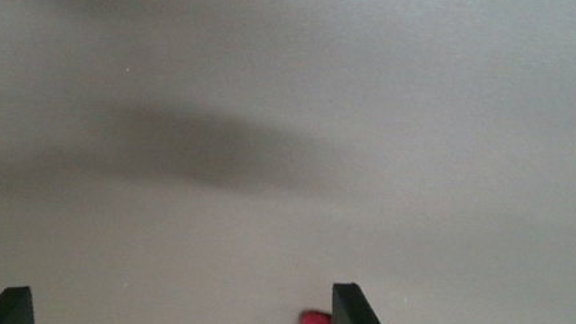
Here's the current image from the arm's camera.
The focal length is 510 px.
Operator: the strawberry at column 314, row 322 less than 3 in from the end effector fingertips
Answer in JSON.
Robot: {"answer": false}
